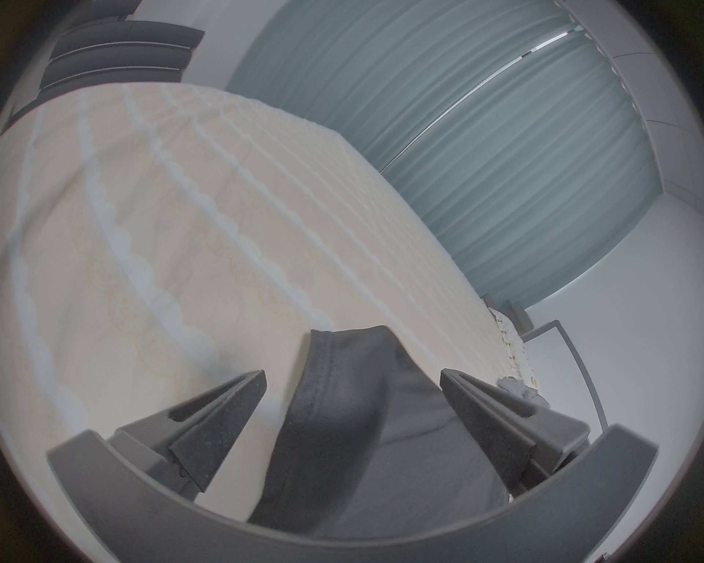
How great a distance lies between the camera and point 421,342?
242mm

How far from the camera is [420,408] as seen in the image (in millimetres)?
157

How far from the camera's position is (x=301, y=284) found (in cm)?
15.7

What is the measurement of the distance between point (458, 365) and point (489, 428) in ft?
0.995

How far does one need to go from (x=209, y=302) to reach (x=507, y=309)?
79.29 inches

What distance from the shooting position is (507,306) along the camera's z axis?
55.53 inches

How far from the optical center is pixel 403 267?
34.8 centimetres

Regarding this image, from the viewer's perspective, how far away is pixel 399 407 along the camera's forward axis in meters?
0.144

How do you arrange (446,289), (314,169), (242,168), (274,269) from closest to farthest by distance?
(274,269) → (242,168) → (314,169) → (446,289)

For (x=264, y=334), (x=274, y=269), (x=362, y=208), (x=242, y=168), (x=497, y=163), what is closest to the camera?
(x=264, y=334)

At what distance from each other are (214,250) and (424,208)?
52.62 inches

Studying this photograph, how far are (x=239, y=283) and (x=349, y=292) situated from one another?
0.108 meters

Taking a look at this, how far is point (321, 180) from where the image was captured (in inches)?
12.25

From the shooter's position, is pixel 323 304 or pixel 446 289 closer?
pixel 323 304

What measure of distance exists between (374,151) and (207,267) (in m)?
1.330

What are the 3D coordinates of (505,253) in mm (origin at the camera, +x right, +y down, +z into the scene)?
(1162, -206, 1182)

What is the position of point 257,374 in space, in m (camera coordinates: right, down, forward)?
(-0.048, 0.047, 0.084)

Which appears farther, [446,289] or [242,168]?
[446,289]

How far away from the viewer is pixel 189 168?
0.424 ft

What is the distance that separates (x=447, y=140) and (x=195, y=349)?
1427 millimetres

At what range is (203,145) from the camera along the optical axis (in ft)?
0.508

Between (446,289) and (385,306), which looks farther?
(446,289)

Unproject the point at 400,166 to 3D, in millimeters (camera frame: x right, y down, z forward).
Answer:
(322, -751, 1109)
